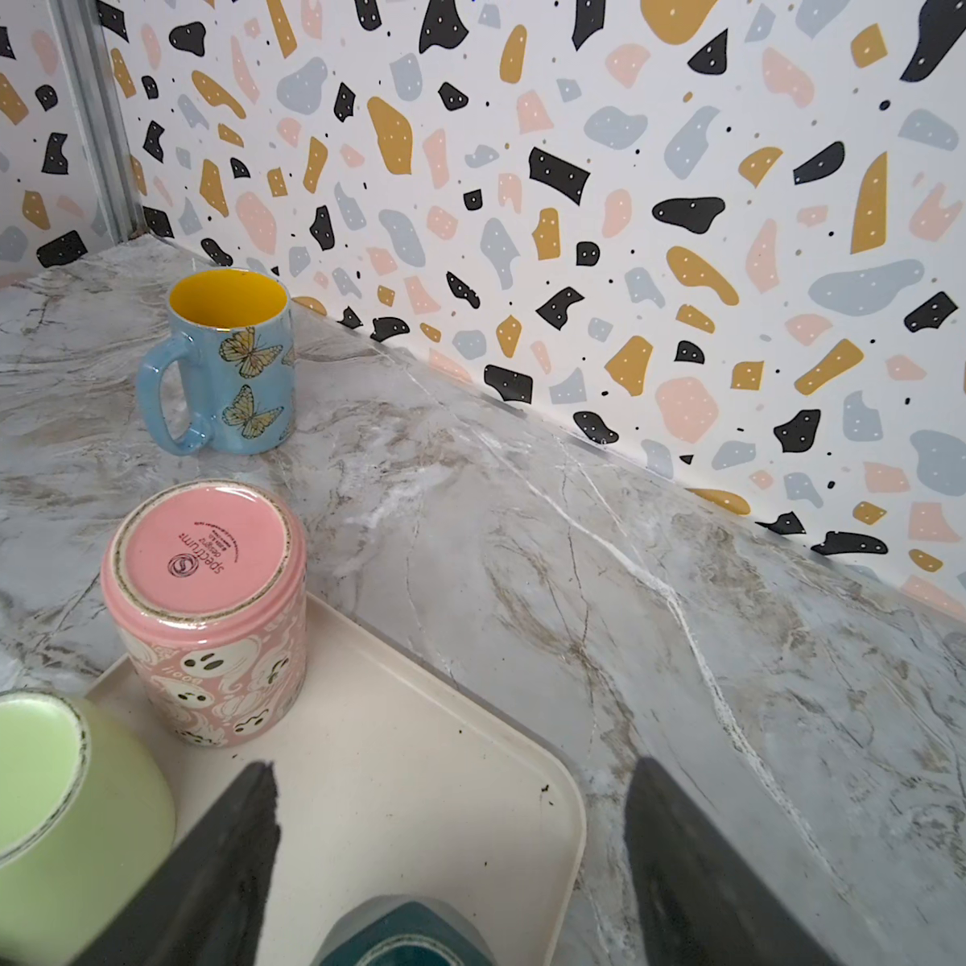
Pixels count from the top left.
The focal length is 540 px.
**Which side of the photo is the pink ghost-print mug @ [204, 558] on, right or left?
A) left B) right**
A) left

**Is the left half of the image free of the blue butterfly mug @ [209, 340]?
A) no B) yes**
A) no

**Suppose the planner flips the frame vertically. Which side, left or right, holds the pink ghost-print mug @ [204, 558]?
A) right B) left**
B) left

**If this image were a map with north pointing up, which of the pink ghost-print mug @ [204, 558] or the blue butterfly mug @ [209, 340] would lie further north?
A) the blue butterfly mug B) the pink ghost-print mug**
A) the blue butterfly mug

